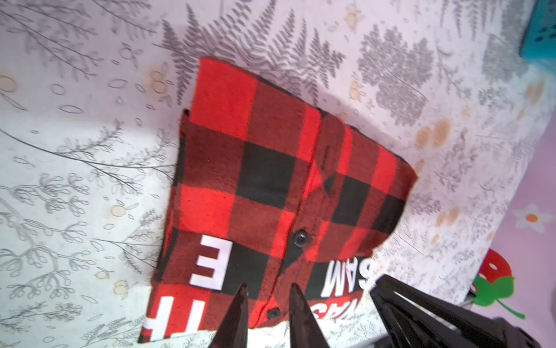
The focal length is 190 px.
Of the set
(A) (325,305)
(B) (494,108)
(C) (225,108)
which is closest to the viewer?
(C) (225,108)

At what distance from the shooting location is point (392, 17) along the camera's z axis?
0.19 metres

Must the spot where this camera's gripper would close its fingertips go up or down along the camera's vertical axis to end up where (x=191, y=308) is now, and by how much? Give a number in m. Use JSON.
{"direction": "down", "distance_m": 0.048}

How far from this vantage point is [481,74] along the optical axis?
27.3 cm

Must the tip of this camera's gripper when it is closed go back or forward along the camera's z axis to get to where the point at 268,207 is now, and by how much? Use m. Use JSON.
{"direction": "forward", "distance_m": 0.063}

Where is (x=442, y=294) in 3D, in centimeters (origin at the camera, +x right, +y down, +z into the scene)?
(39.3, 25.1, 44.8)

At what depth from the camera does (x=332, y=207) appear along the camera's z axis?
0.583ft

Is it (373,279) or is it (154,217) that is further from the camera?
(373,279)

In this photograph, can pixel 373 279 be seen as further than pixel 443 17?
Yes

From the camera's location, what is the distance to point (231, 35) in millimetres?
143

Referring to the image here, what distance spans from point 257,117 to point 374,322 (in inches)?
16.47

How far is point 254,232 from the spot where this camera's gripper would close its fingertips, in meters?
0.07

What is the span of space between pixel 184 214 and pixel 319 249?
0.406 feet

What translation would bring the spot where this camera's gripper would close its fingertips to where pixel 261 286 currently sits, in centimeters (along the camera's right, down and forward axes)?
(-0.8, 3.9, 7.9)

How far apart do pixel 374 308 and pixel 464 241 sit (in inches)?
9.90

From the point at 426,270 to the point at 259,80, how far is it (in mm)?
464

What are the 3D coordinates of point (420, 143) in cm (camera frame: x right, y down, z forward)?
(20.2, -4.4, 26.4)

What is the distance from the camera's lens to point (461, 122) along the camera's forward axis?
0.29m

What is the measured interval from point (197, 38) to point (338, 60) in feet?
0.41

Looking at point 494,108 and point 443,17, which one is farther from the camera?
point 494,108

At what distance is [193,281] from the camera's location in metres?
0.15

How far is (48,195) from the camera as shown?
0.418 feet

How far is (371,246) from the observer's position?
22.7cm

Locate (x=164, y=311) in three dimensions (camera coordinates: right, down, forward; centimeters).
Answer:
(-8.5, 9.8, 15.3)

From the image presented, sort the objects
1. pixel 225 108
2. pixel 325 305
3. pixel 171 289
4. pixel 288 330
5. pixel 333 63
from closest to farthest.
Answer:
pixel 225 108
pixel 171 289
pixel 333 63
pixel 325 305
pixel 288 330

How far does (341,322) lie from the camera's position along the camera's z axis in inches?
12.45

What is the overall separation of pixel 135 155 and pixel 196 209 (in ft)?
0.19
